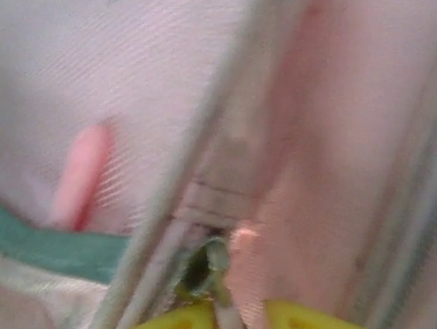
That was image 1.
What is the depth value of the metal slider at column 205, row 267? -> Around 9.9 centimetres.
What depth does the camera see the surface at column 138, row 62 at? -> Around 11.8 centimetres.
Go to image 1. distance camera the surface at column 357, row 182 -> Around 11.5 centimetres.
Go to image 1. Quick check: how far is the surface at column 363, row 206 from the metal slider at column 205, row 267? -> Around 4.4 centimetres.
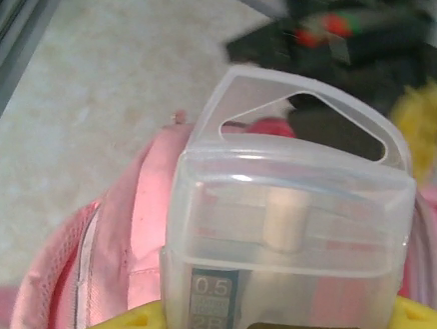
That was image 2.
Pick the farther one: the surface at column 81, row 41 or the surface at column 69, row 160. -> The surface at column 81, row 41.
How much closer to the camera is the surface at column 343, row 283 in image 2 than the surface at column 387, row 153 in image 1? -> 4.5 centimetres.
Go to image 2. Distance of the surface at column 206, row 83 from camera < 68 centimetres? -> Yes.
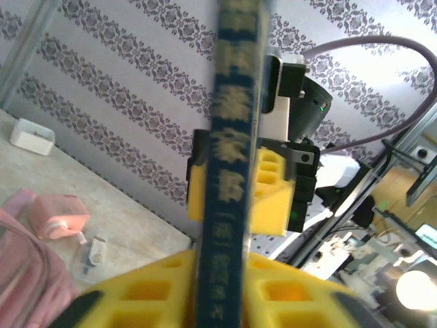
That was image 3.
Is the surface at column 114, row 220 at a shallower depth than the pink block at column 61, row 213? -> No.
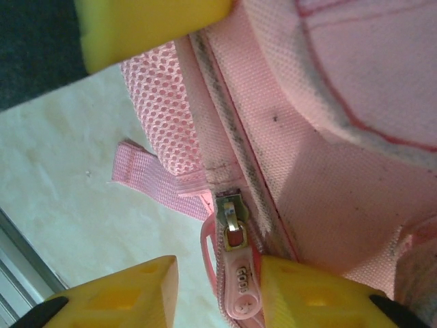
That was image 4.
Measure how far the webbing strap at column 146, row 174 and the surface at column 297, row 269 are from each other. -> Around 11.5 centimetres.
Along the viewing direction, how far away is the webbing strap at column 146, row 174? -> Around 16.8 centimetres.
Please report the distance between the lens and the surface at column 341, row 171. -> Around 6.9 centimetres.
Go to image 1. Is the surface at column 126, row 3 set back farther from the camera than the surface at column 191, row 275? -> Yes.
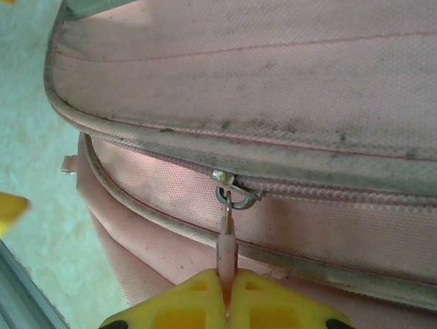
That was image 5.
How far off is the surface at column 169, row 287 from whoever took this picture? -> Around 11.7 centimetres.
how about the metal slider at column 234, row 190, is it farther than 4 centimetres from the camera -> Yes.
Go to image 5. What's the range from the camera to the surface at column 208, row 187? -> Around 10.2 centimetres.
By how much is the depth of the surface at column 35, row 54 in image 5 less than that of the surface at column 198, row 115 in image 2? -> 9.3 centimetres.
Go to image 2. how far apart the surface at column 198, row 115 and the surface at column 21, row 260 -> Around 23.1 centimetres.
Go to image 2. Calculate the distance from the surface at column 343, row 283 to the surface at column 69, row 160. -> Around 30.6 centimetres.
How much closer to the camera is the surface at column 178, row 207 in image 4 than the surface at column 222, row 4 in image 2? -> 44.7 centimetres.
